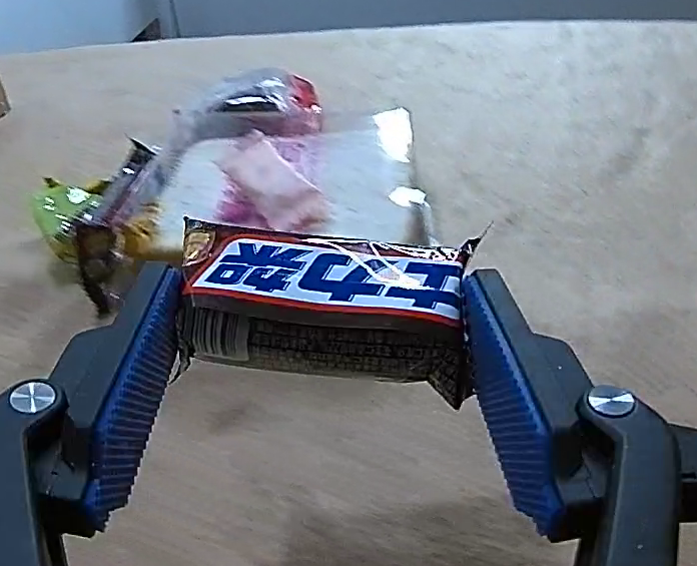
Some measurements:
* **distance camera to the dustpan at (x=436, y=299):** not found
* **dark chocolate bar position in the image:** (x=326, y=316)
